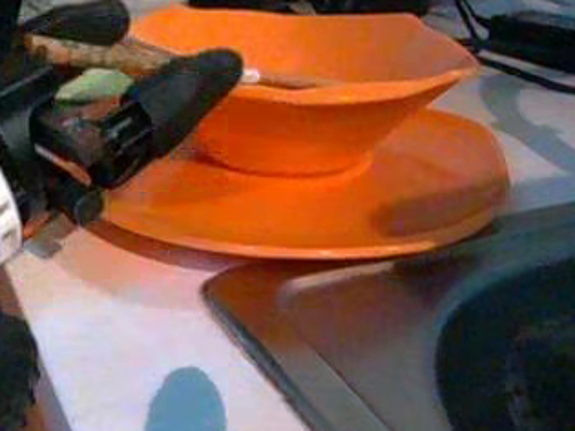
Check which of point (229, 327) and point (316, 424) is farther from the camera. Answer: point (229, 327)
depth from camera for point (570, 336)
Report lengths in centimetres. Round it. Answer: around 9 cm
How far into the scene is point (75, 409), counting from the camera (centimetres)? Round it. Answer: around 21 cm
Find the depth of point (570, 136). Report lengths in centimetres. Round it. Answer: around 47 cm
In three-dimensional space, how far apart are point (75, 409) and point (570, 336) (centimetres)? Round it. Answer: around 16 cm
